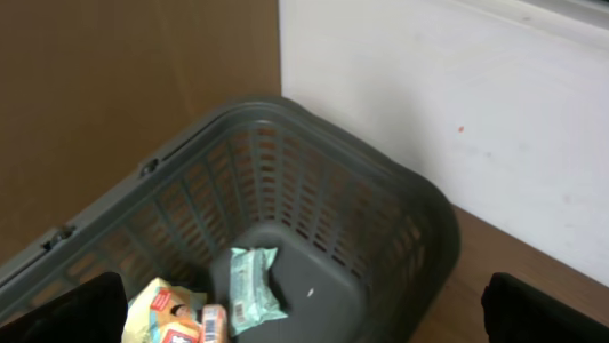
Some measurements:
farther item, point (561, 170) vs point (19, 45): point (561, 170)
point (438, 224) depth: 36 cm
distance from camera to point (131, 290): 45 cm
